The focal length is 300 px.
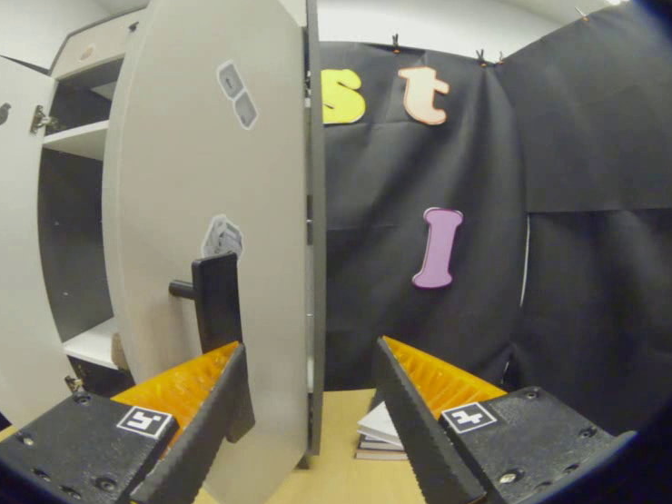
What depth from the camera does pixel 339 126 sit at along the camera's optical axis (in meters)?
0.89

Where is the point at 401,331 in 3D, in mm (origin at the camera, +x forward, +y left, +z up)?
(959, -233, -315)

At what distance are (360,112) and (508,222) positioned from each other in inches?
27.20

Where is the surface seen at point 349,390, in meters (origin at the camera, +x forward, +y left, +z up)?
(0.963, -0.063, -0.578)

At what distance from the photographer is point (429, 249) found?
3.074 feet

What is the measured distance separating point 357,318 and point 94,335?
764 mm

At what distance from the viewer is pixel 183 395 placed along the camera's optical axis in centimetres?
9.2

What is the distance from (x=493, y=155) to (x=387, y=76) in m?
0.52

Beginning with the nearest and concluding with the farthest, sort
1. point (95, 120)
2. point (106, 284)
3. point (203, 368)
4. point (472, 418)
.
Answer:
point (472, 418), point (203, 368), point (95, 120), point (106, 284)

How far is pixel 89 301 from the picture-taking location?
463mm

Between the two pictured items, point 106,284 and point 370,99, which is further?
point 370,99

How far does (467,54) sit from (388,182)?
83.2 centimetres

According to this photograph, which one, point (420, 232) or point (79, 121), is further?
point (420, 232)

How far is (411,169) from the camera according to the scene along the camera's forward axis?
91.4cm

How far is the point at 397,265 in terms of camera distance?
935 mm

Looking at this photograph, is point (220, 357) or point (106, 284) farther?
point (106, 284)

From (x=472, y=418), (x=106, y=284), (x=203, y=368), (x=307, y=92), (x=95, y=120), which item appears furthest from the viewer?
(x=106, y=284)

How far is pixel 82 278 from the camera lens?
44.4 cm

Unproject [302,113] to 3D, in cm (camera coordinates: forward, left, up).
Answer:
(32.5, 3.8, 19.6)

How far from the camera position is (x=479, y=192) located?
0.93 meters

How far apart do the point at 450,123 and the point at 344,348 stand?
3.214 ft

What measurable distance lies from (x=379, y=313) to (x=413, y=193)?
46.2cm

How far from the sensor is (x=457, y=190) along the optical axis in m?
0.92
